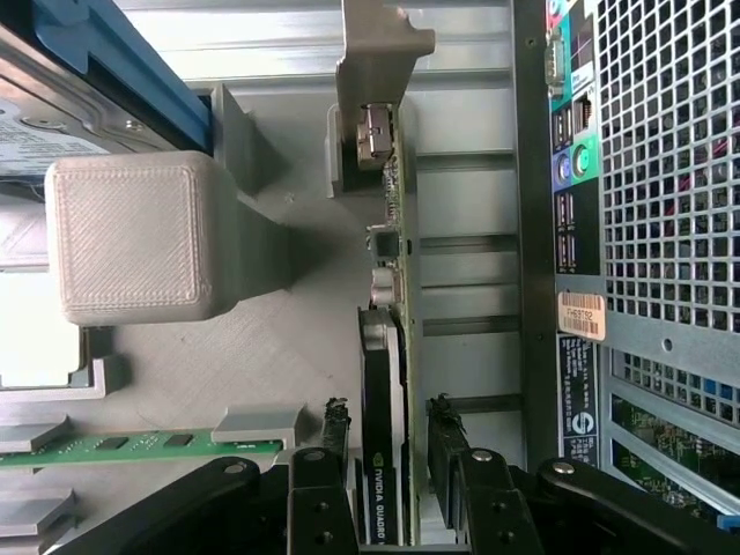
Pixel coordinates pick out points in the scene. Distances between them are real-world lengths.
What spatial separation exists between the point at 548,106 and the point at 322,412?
17.4 centimetres

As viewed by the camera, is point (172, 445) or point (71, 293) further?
point (172, 445)

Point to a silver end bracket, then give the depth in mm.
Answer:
(376, 69), 104 mm

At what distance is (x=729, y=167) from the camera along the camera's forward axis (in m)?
0.109

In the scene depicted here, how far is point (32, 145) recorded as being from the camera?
0.139 metres

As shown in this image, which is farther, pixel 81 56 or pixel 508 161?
pixel 508 161

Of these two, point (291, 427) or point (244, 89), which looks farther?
point (244, 89)

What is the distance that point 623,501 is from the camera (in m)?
0.086

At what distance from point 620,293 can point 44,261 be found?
9.36 inches

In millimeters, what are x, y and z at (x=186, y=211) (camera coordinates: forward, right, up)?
(74, -30, 12)

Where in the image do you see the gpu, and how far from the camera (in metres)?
[384,370], 0.139 metres

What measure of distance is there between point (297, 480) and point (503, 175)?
17.7cm

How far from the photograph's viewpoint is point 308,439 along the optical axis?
218 mm

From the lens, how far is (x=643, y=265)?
0.146 metres

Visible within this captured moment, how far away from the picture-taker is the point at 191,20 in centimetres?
21.4

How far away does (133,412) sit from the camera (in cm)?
21.4

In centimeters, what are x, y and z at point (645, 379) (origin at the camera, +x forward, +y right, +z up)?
(17.7, 10.8, -3.8)

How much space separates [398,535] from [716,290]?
11.5 cm

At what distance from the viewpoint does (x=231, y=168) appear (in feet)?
0.592
